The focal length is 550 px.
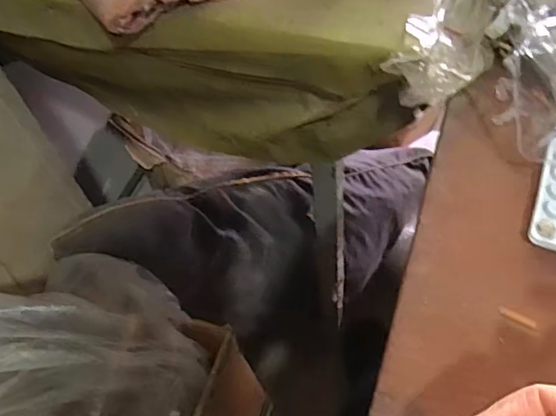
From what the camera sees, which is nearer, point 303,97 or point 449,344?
point 449,344

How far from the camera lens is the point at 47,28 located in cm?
50.6

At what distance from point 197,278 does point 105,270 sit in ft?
0.552

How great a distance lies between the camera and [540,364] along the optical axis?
0.306 metres

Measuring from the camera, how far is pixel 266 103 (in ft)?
1.664

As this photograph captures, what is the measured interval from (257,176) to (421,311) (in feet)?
1.745

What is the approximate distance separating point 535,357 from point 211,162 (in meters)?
0.898

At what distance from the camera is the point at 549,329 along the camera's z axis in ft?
1.036

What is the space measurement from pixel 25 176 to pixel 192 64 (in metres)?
0.292

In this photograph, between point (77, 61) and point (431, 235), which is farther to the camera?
point (77, 61)

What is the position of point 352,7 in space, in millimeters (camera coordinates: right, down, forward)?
(63, -171, 453)

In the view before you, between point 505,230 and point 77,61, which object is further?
point 77,61

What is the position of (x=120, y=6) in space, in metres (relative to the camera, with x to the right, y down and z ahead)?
(-0.128, -0.165, 0.443)

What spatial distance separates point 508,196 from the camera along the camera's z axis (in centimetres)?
37.2

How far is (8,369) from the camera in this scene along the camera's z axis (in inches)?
19.31

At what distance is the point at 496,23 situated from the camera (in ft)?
1.512

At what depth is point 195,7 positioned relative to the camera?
0.469 m

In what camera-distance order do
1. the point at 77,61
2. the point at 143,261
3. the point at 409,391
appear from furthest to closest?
1. the point at 143,261
2. the point at 77,61
3. the point at 409,391

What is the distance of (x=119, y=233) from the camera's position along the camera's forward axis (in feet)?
2.456

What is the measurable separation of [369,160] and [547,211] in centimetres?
56.6

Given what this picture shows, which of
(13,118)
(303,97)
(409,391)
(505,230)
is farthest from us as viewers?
(13,118)

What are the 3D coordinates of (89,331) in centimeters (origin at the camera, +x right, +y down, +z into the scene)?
(-16.9, 11.0, 50.7)

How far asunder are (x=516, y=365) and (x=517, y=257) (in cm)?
7.1
